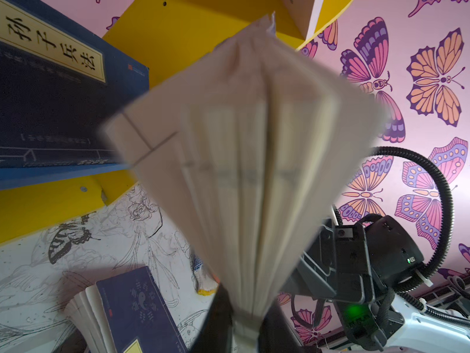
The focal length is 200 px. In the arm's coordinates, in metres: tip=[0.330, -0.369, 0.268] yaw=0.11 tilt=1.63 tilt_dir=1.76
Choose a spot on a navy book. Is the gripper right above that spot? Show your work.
Navy book: at (143, 327)
Spot straight below the gripper: below the picture
Offset right in the picture ~ 0.072 m
Offset up in the picture ~ 0.108 m
Picture right, in the arm's axes = (cos(yaw), sin(yaw)) = (cos(0.11), sin(0.11)) = (0.994, 0.110)
Picture up, in the arm's axes = (-sin(yaw), cos(yaw)) = (-0.110, 0.994)
Move = offset right * picture right + offset up * picture up = 0.072 * (0.994, 0.110) + 0.108 * (-0.110, 0.994) = (0.060, 0.115) m
Target = tip + move = (0.330, -0.369) + (0.060, 0.115) = (0.390, -0.254) m
Distance to move = sqrt(0.060**2 + 0.115**2) = 0.130 m
Lined up (within 0.02 m)? 0.130 >= 0.02, so no
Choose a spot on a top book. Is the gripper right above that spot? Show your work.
Top book: at (55, 80)
Spot straight below the gripper: below the picture
Offset right in the picture ~ -0.167 m
Offset up in the picture ~ 0.112 m
Picture right, in the arm's axes = (cos(yaw), sin(yaw)) = (cos(0.11), sin(0.11)) = (0.994, 0.110)
Picture up, in the arm's axes = (-sin(yaw), cos(yaw)) = (-0.110, 0.994)
Move = offset right * picture right + offset up * picture up = -0.167 * (0.994, 0.110) + 0.112 * (-0.110, 0.994) = (-0.178, 0.093) m
Target = tip + move = (0.330, -0.369) + (-0.178, 0.093) = (0.152, -0.276) m
Distance to move = sqrt((-0.178)**2 + 0.093**2) = 0.201 m
Lined up (within 0.02 m)? 0.201 >= 0.02, so no
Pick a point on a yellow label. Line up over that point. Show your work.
Yellow label: at (12, 26)
Spot straight below the gripper: below the picture
Offset right in the picture ~ -0.200 m
Offset up in the picture ~ 0.102 m
Picture right, in the arm's axes = (cos(yaw), sin(yaw)) = (cos(0.11), sin(0.11)) = (0.994, 0.110)
Picture up, in the arm's axes = (-sin(yaw), cos(yaw)) = (-0.110, 0.994)
Move = offset right * picture right + offset up * picture up = -0.200 * (0.994, 0.110) + 0.102 * (-0.110, 0.994) = (-0.210, 0.079) m
Target = tip + move = (0.330, -0.369) + (-0.210, 0.079) = (0.120, -0.290) m
Distance to move = sqrt((-0.210)**2 + 0.079**2) = 0.224 m
Lined up to begin with (within 0.02 m)? 0.224 >= 0.02, so no
